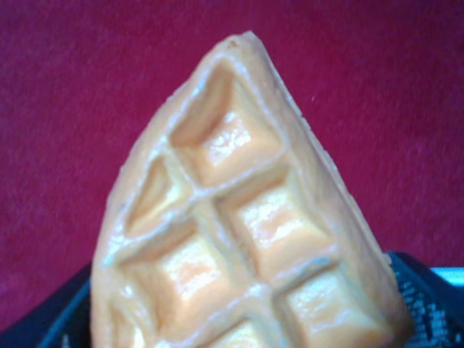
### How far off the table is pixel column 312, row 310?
Approx. 0.190 m

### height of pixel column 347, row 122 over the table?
Approx. 0.000 m

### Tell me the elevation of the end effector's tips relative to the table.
Approx. 0.155 m

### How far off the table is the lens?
Approx. 0.272 m

